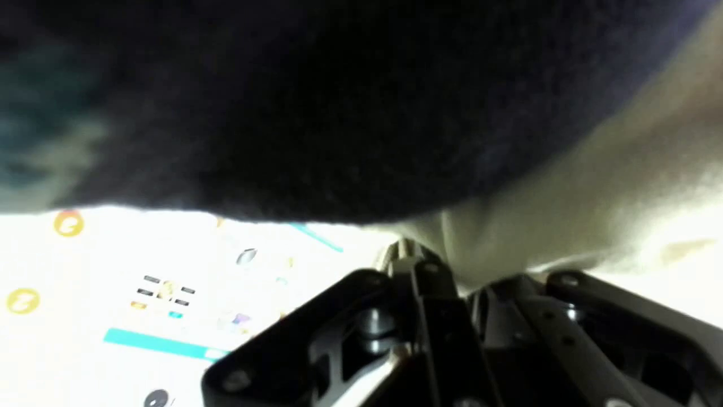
Input: How far off is pixel 611,246 from whoever took this picture?
a) 73 millimeters
b) 117 millimeters
c) 45 millimeters
d) 28 millimeters
Output: b
Input: Which is the closer of the two, pixel 301,384 or pixel 494,327?
a) pixel 494,327
b) pixel 301,384
Output: b
Input: Could you work out the distance between pixel 514,286 and pixel 611,246?
Output: 29 millimeters.
Input: What is the true 3D distance from pixel 494,327 to pixel 345,313?
a) 15 millimeters
b) 26 millimeters
c) 43 millimeters
d) 9 millimeters
Output: c
Input: How far does the camera sit from pixel 514,286?
a) 69 millimeters
b) 118 millimeters
c) 200 millimeters
Output: b
Input: dist pixel 644,216 to pixel 301,384?
a) 63 millimeters
b) 40 millimeters
c) 101 millimeters
Output: c
Input: Can you tell how far pixel 345,313 is from the camera?
a) 105 millimeters
b) 65 millimeters
Output: a
Input: Say the depth of pixel 510,321.
a) 103 millimeters
b) 62 millimeters
Output: a
